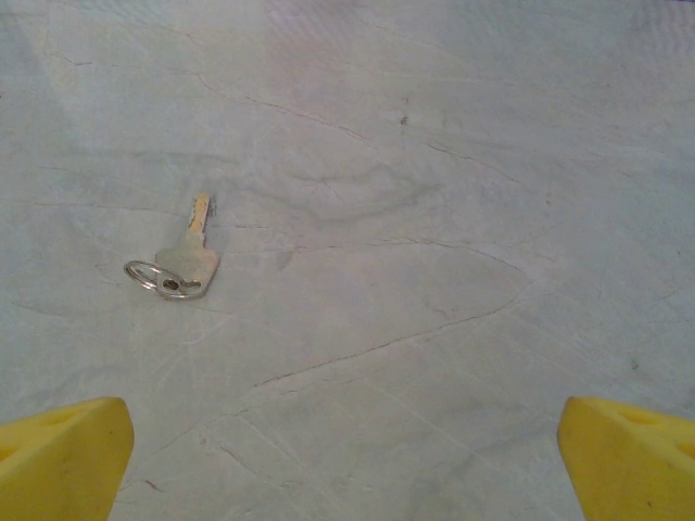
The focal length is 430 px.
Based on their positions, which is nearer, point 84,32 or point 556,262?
point 556,262

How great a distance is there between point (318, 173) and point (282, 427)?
11.7 cm

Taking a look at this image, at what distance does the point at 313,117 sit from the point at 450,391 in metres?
0.155

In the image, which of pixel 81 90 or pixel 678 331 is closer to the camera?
pixel 678 331

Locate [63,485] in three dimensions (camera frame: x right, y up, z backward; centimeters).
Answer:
(-4.8, -3.9, -7.3)

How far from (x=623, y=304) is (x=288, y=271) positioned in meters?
0.138

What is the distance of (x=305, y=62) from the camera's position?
0.849 ft

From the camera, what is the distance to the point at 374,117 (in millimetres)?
232

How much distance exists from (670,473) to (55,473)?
0.098 meters

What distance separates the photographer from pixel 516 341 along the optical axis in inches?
6.31

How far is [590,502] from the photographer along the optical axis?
0.084 meters

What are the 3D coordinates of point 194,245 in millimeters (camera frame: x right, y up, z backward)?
(-59, 7, -173)

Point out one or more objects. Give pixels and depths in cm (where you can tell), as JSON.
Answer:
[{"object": "round ring", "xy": [142, 274]}, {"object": "small silver key", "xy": [187, 256], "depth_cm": 17.0}, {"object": "gray table", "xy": [434, 217], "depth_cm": 19.3}]

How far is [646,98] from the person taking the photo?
0.268 m

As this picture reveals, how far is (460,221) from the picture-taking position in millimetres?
193

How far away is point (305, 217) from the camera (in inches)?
7.35

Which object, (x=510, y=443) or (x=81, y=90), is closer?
(x=510, y=443)

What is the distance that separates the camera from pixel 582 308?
171 millimetres
